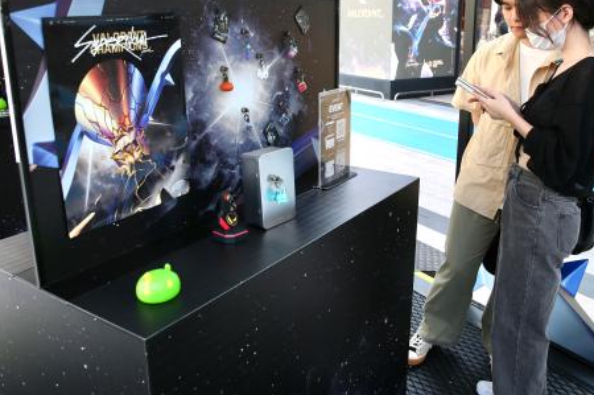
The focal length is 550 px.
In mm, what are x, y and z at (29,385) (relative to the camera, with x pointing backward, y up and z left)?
(-1204, -401, 573)

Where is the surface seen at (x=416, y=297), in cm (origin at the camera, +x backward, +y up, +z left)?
(-276, -49, -59)

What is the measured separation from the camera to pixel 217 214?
1.36 metres

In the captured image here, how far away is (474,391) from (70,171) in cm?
171

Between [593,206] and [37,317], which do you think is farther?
[593,206]

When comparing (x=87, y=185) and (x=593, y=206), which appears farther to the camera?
(x=593, y=206)

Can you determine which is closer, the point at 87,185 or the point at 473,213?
the point at 87,185

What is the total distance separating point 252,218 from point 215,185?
0.13 metres

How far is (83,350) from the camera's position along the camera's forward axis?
1.04 metres

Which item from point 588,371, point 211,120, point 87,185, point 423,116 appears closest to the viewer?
point 87,185

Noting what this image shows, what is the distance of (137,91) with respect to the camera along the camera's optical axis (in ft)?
3.78

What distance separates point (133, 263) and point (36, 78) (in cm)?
43

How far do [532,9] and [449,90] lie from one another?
841 cm

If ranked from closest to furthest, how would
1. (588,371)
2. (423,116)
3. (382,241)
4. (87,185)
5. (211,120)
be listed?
1. (87,185)
2. (211,120)
3. (382,241)
4. (588,371)
5. (423,116)

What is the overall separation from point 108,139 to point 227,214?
1.15 feet

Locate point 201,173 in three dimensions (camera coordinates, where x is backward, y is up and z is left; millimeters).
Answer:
(-1380, 60, 239)

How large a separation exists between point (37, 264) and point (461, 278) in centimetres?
150

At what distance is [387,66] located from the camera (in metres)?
8.71

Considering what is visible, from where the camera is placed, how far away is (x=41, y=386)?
1172 millimetres

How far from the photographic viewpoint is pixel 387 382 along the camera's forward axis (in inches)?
73.6

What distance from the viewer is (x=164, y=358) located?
0.97 meters

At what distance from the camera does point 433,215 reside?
3954 millimetres

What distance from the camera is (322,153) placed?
1.65 metres
